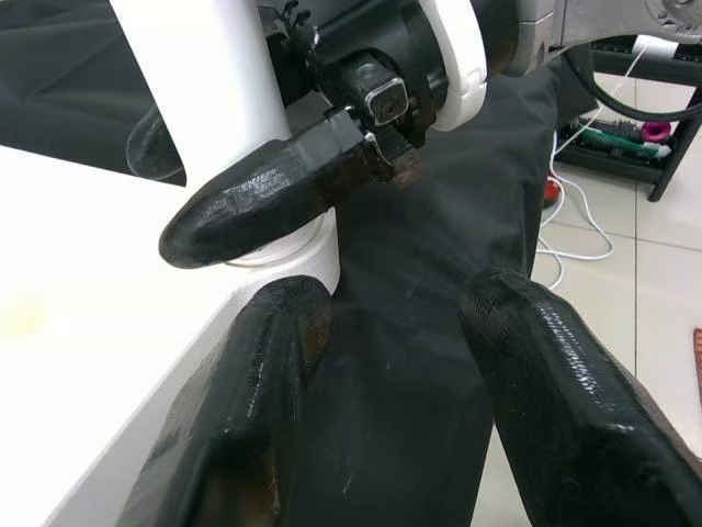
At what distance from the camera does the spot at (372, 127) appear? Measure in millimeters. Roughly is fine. 123 millimetres
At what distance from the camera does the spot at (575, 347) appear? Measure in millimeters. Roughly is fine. 65 millimetres
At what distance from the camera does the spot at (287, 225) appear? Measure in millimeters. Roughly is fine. 127 millimetres
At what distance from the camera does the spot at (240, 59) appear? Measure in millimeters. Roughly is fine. 125 millimetres
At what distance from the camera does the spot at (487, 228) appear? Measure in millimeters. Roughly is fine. 242 millimetres
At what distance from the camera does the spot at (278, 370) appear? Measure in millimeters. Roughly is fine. 66 millimetres
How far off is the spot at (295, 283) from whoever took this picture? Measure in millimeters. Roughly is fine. 93 millimetres
